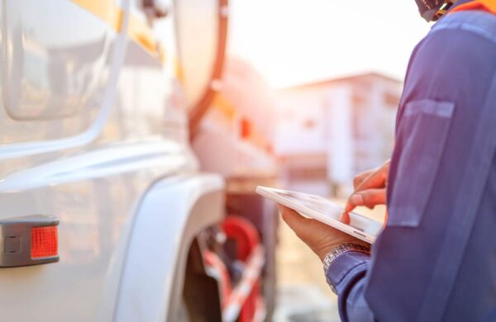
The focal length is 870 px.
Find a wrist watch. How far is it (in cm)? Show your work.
Position in the image: (340, 252)
Endpoints: (324, 270), (359, 243)
Size in the image = sqrt((359 - 324)^2 + (270 - 243)^2) = 44 px
Actual size ≈ 6.2 cm
Depth = focal length * actual size / size in the image = 870 * 6.2 / 44 = 122.6 cm
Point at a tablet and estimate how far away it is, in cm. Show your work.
Position in the image: (324, 212)
Endpoints: (258, 186), (379, 232)
Size in the image = sqrt((379 - 258)^2 + (232 - 186)^2) = 129 px
Actual size ≈ 19.8 cm
Depth = focal length * actual size / size in the image = 870 * 19.8 / 129 = 133.5 cm
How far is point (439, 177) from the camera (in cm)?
109.0
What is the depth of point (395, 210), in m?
1.107
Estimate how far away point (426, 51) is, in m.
1.131
